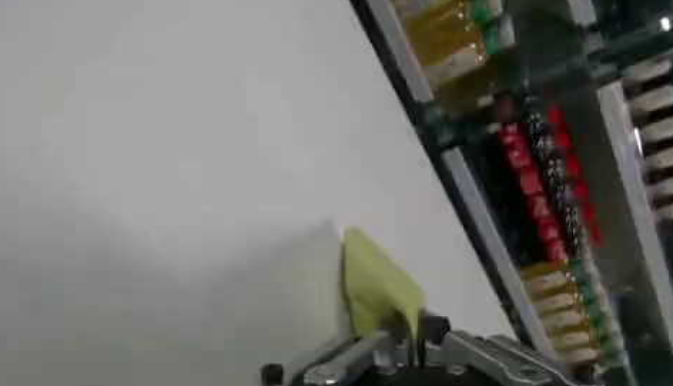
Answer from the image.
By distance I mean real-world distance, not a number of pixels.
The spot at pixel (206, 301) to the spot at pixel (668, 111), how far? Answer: 1136mm
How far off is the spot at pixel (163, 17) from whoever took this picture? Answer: 217mm
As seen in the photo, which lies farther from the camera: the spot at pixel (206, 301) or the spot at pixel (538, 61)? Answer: The spot at pixel (538, 61)
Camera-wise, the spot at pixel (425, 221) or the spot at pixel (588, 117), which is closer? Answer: The spot at pixel (425, 221)
